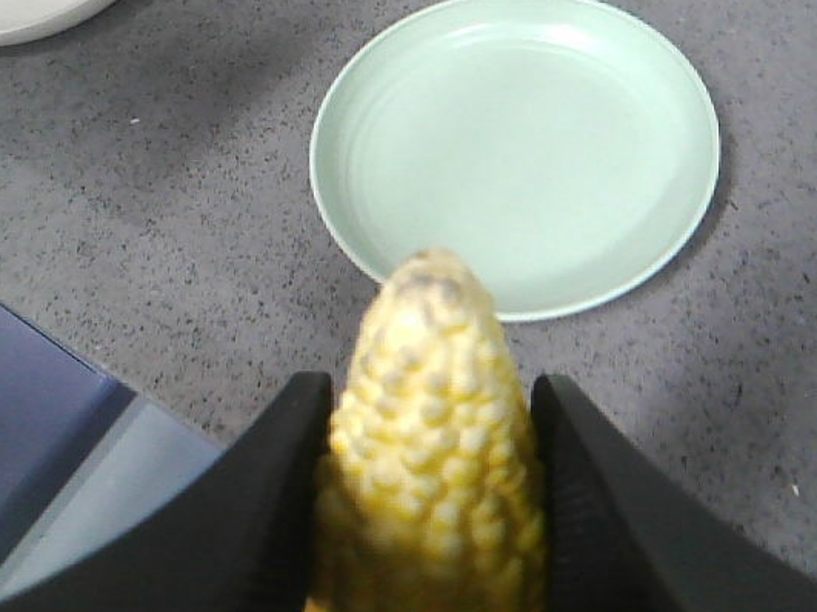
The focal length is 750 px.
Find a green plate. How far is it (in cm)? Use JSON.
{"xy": [530, 133], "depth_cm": 39.5}
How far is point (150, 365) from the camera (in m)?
0.359
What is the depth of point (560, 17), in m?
0.416
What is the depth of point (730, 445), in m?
0.312
